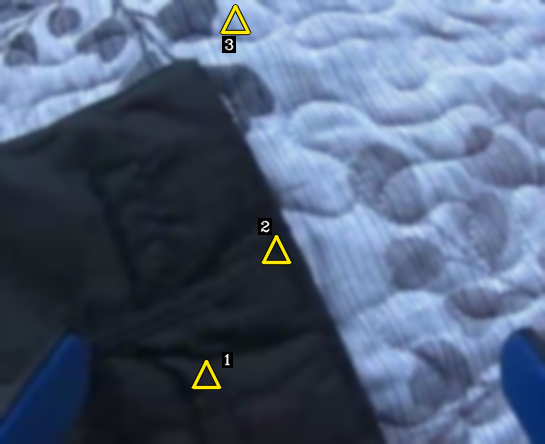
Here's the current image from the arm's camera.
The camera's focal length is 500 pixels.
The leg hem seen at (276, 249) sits 132 mm from the camera.
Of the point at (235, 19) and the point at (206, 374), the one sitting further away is the point at (235, 19).
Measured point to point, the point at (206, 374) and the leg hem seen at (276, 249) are 38 mm apart.
